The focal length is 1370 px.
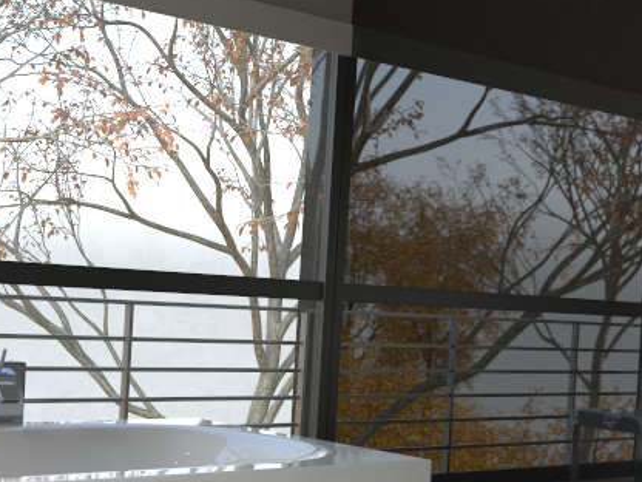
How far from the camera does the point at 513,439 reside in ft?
18.8

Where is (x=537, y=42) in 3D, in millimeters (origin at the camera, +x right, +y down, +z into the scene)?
(919, -838, 5794)

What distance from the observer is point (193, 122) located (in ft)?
26.8

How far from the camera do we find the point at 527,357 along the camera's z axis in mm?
5710

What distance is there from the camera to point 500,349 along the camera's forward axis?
583 cm

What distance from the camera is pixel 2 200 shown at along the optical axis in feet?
23.5

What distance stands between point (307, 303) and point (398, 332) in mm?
4521

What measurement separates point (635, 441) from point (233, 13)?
8.58 feet

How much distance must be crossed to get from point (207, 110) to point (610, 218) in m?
3.41

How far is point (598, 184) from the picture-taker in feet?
18.0

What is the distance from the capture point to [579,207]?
18.2 feet

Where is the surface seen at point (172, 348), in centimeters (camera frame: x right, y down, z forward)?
(-85, 62, 792)

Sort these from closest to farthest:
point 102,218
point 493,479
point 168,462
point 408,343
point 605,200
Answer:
point 168,462 < point 605,200 < point 493,479 < point 408,343 < point 102,218

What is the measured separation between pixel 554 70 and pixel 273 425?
5.40 metres

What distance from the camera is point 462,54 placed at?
613cm

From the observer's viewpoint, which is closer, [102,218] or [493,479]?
[493,479]

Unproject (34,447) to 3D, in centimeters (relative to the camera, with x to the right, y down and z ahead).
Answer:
(-99, 72, 480)

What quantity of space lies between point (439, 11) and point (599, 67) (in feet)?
3.28

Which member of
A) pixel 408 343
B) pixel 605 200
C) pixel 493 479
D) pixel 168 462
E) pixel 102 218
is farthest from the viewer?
pixel 102 218

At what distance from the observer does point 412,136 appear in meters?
6.34

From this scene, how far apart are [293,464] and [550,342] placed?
180 cm

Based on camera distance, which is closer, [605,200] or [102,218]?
[605,200]
